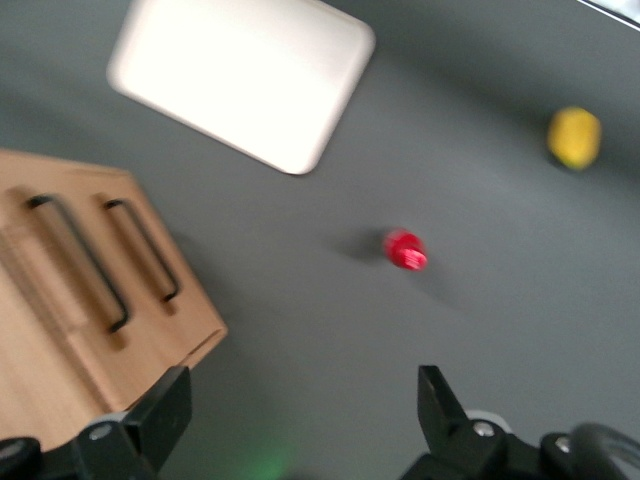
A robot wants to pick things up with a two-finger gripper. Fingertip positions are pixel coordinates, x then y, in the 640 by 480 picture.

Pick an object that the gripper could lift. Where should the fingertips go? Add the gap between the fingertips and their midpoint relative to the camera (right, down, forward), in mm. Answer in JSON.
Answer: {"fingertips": [[380, 251], [436, 252]], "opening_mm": 78, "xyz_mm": [119, 16, 549]}

